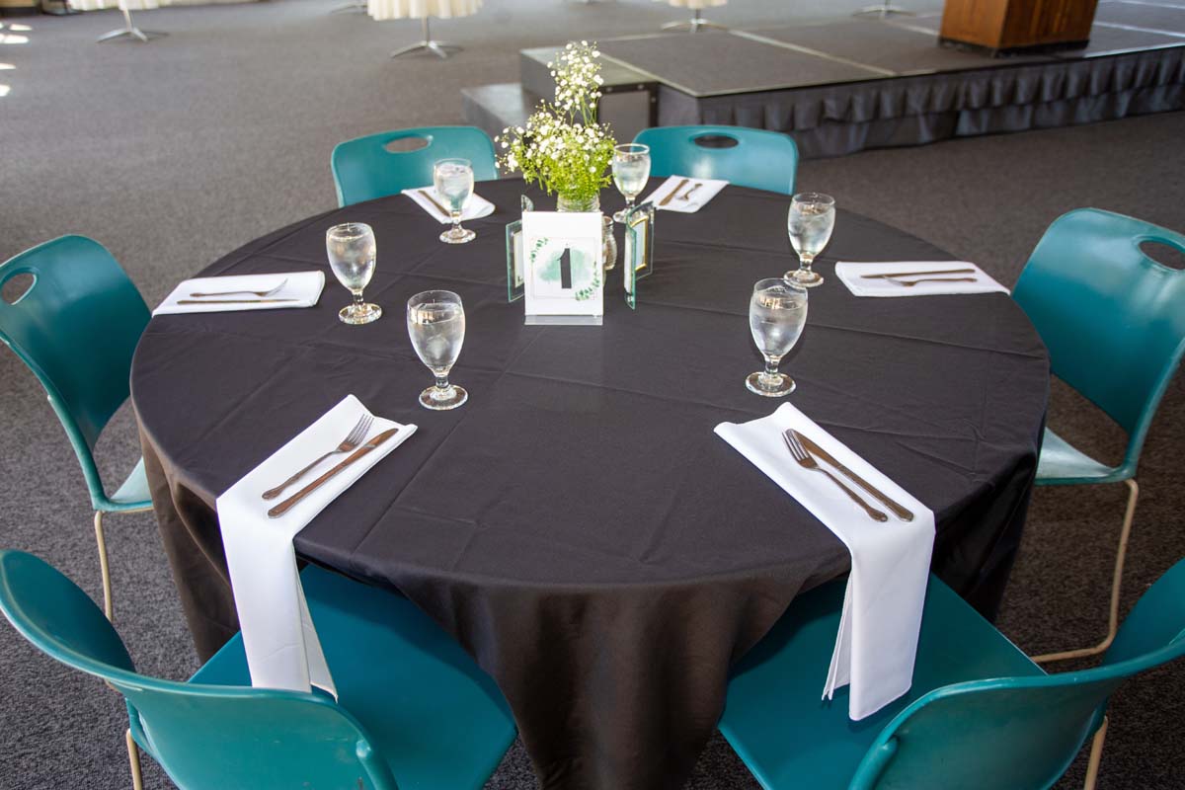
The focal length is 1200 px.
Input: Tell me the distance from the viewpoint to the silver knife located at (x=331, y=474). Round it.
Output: 60 inches
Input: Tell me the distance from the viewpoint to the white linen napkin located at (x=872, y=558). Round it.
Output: 56 inches
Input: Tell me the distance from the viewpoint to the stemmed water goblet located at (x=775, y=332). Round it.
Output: 65 inches
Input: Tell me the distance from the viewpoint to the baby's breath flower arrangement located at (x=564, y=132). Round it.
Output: 74 inches
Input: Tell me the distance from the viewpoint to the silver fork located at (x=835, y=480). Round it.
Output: 60 inches
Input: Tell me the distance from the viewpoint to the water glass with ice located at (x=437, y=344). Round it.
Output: 64 inches
